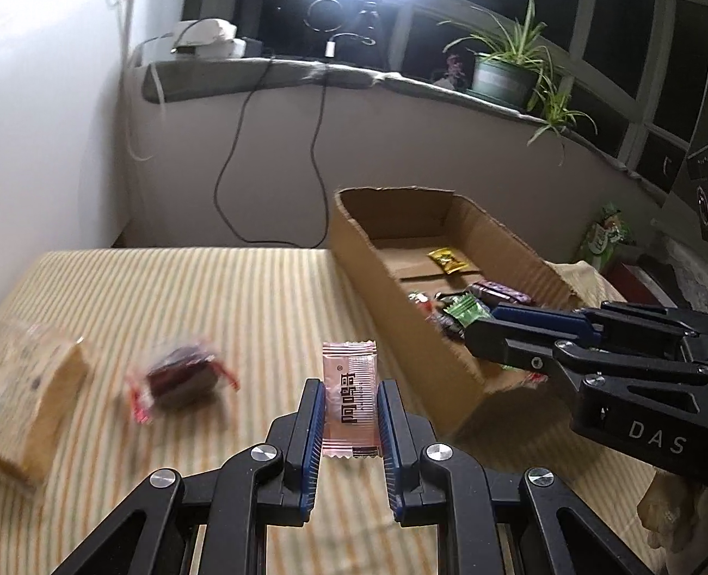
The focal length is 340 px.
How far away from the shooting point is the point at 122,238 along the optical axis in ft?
1.888

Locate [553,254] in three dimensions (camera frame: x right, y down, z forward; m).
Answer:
(0.577, -0.102, 0.842)

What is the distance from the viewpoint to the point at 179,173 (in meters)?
0.532

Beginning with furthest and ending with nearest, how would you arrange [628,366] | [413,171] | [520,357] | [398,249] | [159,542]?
[413,171] > [398,249] > [520,357] > [628,366] > [159,542]

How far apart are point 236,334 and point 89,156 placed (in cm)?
43.0

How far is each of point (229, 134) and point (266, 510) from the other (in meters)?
0.588

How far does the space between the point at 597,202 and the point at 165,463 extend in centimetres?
105.7

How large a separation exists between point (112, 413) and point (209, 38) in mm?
572

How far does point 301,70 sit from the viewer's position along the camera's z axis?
0.478 meters

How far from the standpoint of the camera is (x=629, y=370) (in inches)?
3.11

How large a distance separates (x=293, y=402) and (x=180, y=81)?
1.825ft

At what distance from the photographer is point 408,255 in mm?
362

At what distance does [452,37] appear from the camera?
3.366ft

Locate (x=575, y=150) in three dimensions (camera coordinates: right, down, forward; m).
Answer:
(0.543, -0.343, 0.642)

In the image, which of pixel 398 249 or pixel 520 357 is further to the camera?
pixel 398 249

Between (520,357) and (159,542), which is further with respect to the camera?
(520,357)

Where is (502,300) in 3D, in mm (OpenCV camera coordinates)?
(133, 10, 281)

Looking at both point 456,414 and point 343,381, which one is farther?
point 456,414

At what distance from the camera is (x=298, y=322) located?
263mm

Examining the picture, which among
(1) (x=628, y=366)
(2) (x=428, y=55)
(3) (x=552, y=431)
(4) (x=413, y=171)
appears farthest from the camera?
(2) (x=428, y=55)

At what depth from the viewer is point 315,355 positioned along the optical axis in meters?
0.241

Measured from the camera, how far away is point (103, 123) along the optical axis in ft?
1.285

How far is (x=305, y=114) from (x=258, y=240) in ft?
0.871
